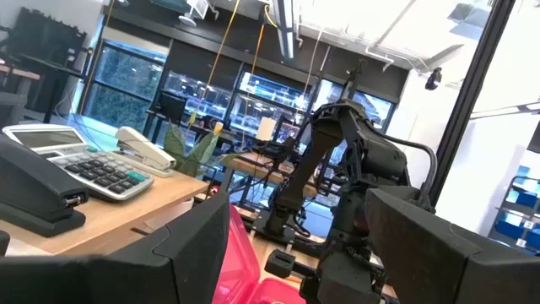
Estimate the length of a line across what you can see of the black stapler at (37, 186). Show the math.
Physical size ≈ 5.5 cm
Endpoints: (17, 225), (50, 163)
Apparent size = √((50 - 17)² + (225 - 163)²) = 70 px
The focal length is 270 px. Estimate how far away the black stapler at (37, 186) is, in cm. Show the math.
Depth = focal length · physical size / apparent size = 270 · 5.5 / 70 = 21.2 cm
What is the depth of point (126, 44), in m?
3.719
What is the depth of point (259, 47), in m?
3.931
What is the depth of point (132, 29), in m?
3.720
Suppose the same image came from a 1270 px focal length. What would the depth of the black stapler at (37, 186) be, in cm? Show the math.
Depth = focal length · physical size / apparent size = 1270 · 5.5 / 70 = 99.8 cm
